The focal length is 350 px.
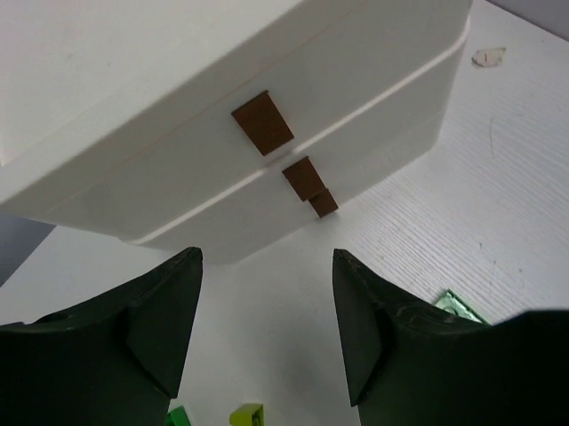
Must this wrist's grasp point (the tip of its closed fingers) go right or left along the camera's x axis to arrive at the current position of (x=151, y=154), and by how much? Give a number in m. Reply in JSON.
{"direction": "left", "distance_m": 0.054}

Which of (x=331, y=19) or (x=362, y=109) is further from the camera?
(x=362, y=109)

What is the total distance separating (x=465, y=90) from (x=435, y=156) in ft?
0.248

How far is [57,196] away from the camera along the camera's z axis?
161mm

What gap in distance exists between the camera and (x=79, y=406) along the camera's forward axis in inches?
2.56

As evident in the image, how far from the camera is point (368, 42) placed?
0.164 meters

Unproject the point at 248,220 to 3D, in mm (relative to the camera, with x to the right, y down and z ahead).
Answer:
(-24, 3, 288)

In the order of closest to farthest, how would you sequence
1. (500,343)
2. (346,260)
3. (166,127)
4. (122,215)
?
1. (500,343)
2. (346,260)
3. (166,127)
4. (122,215)

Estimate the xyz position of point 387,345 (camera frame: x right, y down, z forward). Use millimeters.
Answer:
(23, 27, 73)

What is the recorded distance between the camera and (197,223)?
9.84 inches

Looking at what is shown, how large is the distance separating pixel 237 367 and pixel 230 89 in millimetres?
295

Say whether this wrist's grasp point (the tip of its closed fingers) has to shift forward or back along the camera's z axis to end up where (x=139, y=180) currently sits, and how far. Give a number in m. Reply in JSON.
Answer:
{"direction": "forward", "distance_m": 0.029}

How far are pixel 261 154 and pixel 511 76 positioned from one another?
0.287 metres

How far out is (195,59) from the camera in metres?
0.134

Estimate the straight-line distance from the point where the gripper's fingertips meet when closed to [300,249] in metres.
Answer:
0.216

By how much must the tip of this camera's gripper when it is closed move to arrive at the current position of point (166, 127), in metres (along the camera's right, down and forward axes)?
(-0.043, -0.056, 0.003)

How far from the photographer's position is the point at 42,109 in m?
0.169

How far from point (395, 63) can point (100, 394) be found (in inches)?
7.71

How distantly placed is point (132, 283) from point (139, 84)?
0.084 m

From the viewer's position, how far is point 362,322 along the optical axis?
3.72 inches

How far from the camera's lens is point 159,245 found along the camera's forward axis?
0.840ft

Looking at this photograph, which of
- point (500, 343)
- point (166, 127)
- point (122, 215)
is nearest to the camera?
point (500, 343)

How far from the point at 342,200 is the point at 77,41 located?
250mm

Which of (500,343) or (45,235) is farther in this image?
(45,235)

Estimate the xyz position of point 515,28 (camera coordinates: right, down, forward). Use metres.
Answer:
(0.237, -0.187, 0.344)

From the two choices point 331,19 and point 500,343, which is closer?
point 500,343

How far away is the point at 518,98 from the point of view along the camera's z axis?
330 mm
